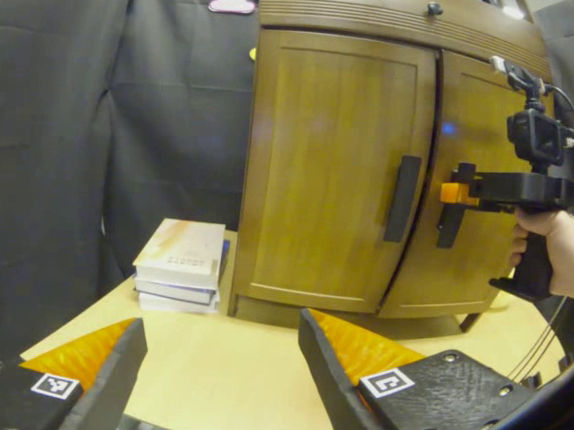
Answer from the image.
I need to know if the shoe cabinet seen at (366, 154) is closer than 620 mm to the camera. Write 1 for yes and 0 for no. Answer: 1
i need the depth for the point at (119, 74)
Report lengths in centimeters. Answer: Roughly 72.6 cm.
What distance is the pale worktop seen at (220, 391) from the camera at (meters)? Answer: Estimated at 0.413 m.
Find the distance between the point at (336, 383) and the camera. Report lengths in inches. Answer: Roughly 3.8 in.
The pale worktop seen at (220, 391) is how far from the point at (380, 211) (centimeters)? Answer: It's about 43.4 cm.
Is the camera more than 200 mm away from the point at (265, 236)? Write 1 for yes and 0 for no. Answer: 1
